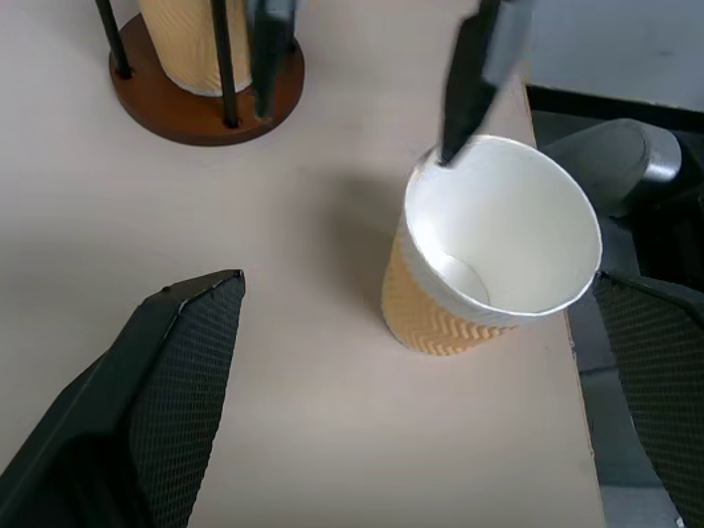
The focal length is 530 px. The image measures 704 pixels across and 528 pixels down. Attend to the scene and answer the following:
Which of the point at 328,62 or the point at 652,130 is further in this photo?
the point at 652,130

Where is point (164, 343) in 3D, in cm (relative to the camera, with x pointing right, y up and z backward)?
(-2.5, -1.1, -7.1)

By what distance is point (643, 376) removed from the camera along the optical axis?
0.283 ft

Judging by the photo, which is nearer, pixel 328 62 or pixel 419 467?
pixel 419 467

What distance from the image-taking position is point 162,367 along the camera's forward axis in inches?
2.71

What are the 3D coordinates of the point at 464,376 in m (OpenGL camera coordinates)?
(0.055, -0.055, -0.256)

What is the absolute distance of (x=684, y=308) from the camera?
0.250 feet

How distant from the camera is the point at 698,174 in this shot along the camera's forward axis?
0.42 metres

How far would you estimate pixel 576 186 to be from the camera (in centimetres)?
19.9

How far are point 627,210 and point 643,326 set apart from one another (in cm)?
41.3

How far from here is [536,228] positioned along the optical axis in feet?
0.72

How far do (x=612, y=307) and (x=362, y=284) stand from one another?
174 mm

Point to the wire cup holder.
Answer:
(208, 104)

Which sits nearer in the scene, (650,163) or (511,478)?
(511,478)

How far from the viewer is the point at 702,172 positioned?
1.382ft

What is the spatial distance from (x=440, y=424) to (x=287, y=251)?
0.367ft

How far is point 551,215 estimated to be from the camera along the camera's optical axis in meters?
0.21

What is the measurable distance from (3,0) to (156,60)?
0.10m
